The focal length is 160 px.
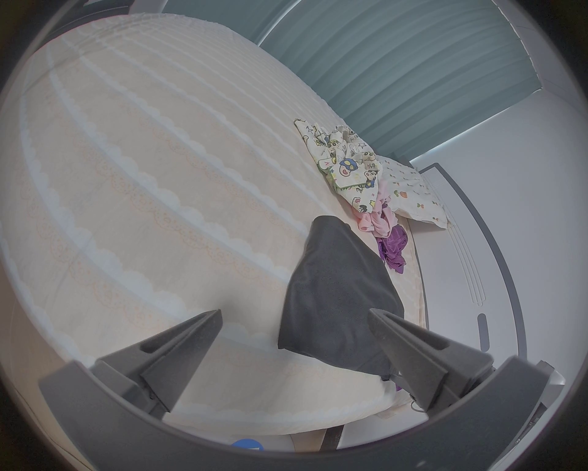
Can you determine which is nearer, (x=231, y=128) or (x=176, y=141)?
(x=176, y=141)

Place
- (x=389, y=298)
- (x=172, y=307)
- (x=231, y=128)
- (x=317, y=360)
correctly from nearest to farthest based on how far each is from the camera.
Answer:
(x=172, y=307), (x=317, y=360), (x=231, y=128), (x=389, y=298)

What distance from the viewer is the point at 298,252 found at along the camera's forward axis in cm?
20.7

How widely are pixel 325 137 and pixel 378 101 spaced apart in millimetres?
1271

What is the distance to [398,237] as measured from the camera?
0.427 meters

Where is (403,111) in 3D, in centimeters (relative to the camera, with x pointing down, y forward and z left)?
(-110.4, 100.3, -97.5)

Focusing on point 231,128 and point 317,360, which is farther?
point 231,128

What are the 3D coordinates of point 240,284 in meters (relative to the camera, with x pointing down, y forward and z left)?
(0.046, 0.142, 0.049)

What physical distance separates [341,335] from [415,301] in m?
0.609

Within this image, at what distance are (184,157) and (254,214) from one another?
0.343ft

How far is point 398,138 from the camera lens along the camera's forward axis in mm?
1218

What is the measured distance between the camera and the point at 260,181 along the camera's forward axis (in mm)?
208

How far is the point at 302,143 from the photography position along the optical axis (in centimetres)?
34.2

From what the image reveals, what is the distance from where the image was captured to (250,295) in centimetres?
14.3

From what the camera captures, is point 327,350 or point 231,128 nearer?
point 327,350

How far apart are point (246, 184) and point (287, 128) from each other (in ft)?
0.747

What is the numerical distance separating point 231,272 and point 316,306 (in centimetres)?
10.1

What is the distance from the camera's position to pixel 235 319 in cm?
12.4

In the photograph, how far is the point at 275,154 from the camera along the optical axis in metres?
0.255

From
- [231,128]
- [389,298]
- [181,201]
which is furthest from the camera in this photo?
[389,298]

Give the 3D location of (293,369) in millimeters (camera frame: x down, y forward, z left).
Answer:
(142, 137, 0)

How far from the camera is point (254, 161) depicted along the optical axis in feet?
0.705

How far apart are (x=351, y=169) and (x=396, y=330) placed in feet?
1.084
